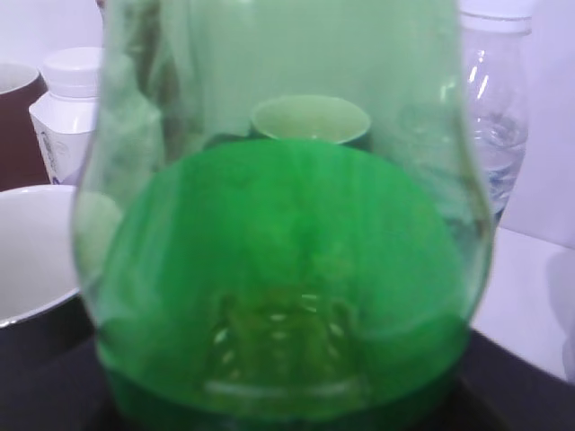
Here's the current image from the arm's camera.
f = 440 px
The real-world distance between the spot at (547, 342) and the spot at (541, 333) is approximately 5 millimeters.
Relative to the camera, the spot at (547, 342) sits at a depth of 214 millimeters.
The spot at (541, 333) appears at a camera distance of 219 millimeters.
